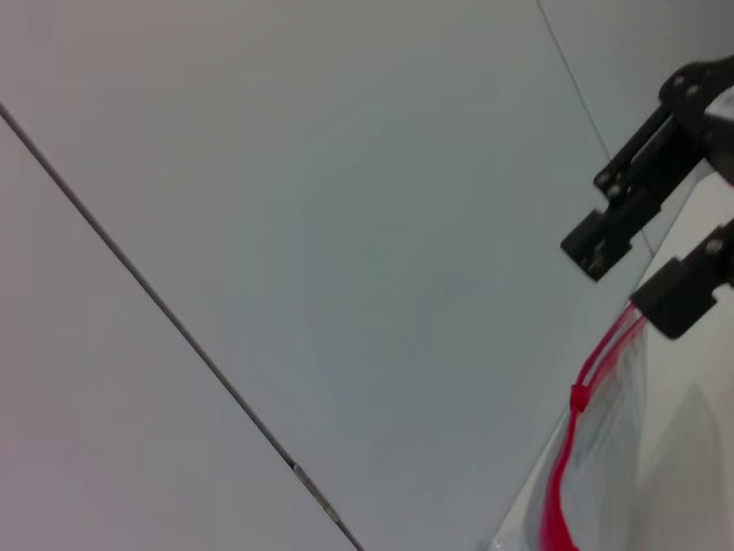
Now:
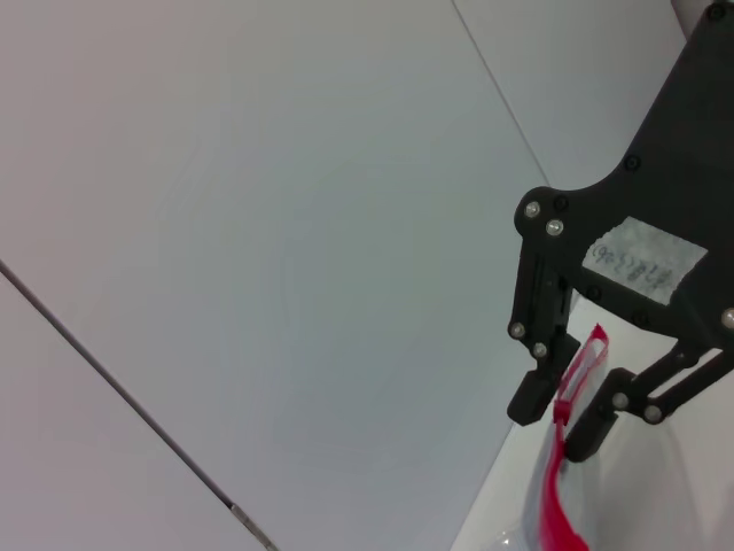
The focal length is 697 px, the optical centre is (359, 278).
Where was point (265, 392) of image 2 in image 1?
[330, 357]
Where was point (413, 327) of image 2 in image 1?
[473, 305]
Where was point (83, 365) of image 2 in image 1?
[163, 319]
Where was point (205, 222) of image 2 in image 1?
[281, 187]
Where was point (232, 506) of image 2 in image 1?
[294, 466]
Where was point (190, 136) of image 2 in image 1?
[271, 101]
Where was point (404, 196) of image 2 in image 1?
[471, 174]
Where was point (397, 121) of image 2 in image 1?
[468, 97]
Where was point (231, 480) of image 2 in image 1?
[294, 440]
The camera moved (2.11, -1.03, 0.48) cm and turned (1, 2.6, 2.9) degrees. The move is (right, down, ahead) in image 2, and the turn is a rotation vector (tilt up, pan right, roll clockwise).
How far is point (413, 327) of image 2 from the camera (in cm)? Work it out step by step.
In image 1: (473, 305)
Lens distortion: small
Corrected for the turn = (473, 305) rotated by (-1, -2.6, -2.9) degrees = (442, 312)
Parallax in x = 442 − 413 = 29 px
Pixels from centre = 442 − 359 = 83 px
Depth = (focal length × move right − pixels from centre × move ahead) / parallax = (697 × 2.11 − 83 × 0.48) / 29 = (1470.67 − 39.84) / 29 = 1430.83 / 29 = 49.3 cm
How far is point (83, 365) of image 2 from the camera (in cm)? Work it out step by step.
In image 1: (163, 319)
Lens distortion: small
Corrected for the turn = (163, 319) rotated by (-1, -2.6, -2.9) degrees = (131, 343)
Parallax in x = 131 − 83 = 48 px
Pixels from centre = 131 − 359 = -228 px
Depth = (focal length × move right − pixels from centre × move ahead) / parallax = (697 × 2.11 − (-228) × 0.48) / 48 = (1470.67 − (-109.44)) / 48 = 1580.11 / 48 = 32.9 cm
